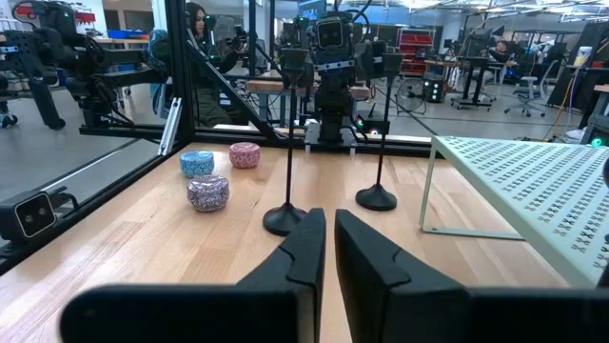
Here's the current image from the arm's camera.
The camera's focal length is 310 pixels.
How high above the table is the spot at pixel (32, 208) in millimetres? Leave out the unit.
49
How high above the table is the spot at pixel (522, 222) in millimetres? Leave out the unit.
139
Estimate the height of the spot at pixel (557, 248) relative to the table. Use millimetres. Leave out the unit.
142
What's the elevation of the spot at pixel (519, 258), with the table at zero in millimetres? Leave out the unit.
0
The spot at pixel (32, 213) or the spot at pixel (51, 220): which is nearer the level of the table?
spot at pixel (51, 220)
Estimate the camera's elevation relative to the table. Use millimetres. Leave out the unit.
251
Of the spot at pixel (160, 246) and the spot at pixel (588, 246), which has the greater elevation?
spot at pixel (588, 246)
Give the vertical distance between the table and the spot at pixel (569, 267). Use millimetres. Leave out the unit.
140
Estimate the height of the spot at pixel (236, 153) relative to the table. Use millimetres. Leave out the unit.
27
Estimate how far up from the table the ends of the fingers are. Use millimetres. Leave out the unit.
191
